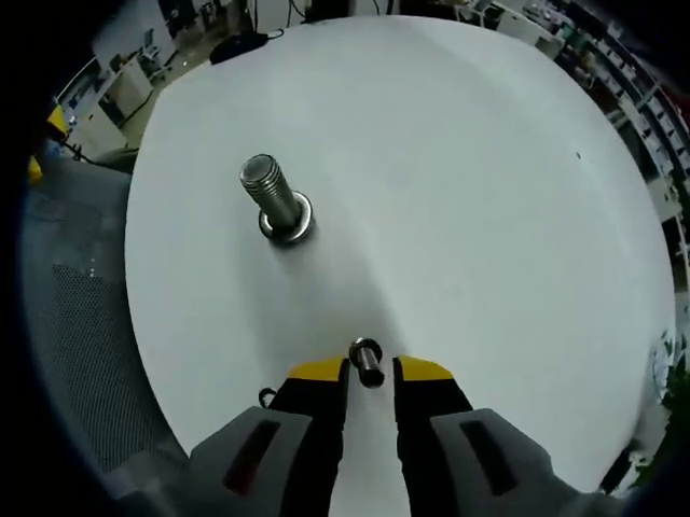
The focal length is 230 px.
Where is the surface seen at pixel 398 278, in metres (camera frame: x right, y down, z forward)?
(0.024, 0.012, 0.145)

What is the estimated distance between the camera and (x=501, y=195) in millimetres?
165

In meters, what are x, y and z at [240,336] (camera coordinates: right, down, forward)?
(-0.081, 0.052, 0.132)

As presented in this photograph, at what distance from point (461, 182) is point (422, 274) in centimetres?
8.5

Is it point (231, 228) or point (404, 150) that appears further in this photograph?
point (404, 150)

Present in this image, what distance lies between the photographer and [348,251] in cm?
14.8

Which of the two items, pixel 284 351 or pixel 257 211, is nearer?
pixel 284 351

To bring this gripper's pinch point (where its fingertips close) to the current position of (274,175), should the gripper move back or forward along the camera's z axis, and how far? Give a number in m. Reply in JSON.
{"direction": "back", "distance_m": 0.038}

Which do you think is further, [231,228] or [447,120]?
[447,120]

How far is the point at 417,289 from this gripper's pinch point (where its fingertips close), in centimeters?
4.7

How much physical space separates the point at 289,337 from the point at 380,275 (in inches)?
2.78

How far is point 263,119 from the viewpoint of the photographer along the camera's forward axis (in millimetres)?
177

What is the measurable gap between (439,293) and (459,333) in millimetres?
31

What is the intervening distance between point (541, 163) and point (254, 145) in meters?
0.298

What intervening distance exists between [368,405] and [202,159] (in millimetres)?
250

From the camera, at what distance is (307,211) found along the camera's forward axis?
0.447 ft

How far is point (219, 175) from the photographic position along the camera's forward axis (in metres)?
0.161

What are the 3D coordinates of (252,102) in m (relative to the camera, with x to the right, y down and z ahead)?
(-0.118, -0.170, 0.185)

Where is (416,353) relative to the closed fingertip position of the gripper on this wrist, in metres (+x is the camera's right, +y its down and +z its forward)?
(0.024, 0.005, 0.006)

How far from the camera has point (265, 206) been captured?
10.9 centimetres

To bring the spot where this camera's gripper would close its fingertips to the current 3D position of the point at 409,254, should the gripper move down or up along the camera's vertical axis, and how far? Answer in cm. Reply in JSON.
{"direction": "up", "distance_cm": 5.8}

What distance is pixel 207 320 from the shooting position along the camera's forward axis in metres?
0.133

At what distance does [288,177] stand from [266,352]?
12.7cm

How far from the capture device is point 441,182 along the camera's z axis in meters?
0.164

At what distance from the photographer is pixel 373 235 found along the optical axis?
151mm
